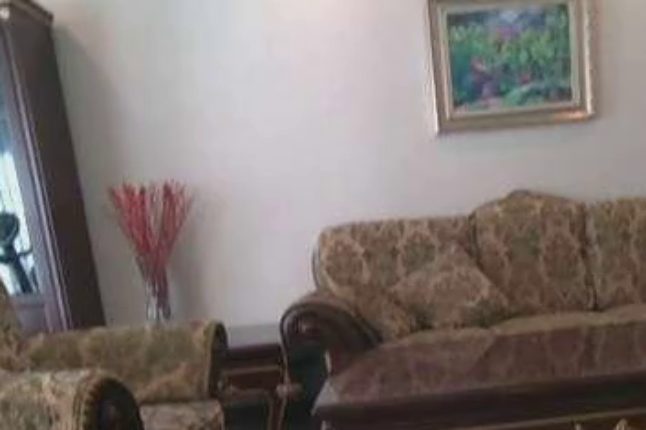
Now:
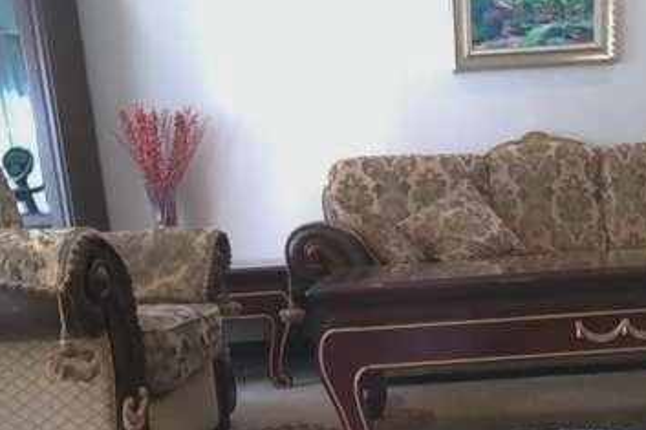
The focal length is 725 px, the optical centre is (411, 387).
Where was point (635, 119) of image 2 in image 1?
[616, 173]
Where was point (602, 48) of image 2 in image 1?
[581, 106]
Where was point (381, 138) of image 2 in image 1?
[367, 201]
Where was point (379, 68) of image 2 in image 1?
[363, 133]
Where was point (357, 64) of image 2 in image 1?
[341, 131]
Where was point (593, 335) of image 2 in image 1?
out of view
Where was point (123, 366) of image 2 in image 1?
out of view
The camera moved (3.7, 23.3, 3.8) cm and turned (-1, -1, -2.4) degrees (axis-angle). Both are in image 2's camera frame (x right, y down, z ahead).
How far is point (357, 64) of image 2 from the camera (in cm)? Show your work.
In image 1: (341, 131)
Lens distortion: small
Without the rotation = (341, 131) rotated by (1, 1, 2.4) degrees = (364, 115)
Disparity in y = 115 - 64 = 51 px
Pixels from centre = 115 - 387 = -272 px
Depth = (focal length · move down - pixels from centre · move ahead) / disparity = (725 · 23.3 - (-272) · 3.8) / 51 = (16892.5 - (-1033.6)) / 51 = 17926.1 / 51 = 351.5 cm
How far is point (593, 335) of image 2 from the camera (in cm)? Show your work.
In image 1: out of view, so can't triangulate
Depth ≈ 170.3 cm
